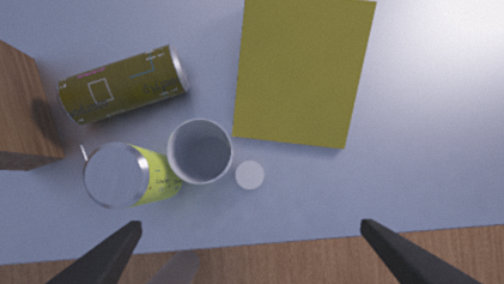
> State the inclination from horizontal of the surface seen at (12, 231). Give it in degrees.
Approximately 0°.
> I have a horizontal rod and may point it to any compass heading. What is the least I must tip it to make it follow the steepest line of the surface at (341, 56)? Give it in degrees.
Approximately 20°.
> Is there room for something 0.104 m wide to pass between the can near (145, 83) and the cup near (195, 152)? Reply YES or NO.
NO.
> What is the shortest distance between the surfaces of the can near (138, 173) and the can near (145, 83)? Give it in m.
Approximately 0.055 m.
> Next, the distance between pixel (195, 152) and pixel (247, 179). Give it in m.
Approximately 0.070 m.
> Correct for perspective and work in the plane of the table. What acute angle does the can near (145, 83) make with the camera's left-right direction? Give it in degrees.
Approximately 18°.
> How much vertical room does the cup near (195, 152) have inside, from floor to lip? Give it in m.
Approximately 0.079 m.
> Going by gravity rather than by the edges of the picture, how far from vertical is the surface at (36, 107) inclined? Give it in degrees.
Approximately 0°.
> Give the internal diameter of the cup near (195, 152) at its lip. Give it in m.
Approximately 0.058 m.
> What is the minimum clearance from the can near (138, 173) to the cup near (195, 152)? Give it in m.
Approximately 0.006 m.
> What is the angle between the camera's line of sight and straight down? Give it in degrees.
Approximately 7°.
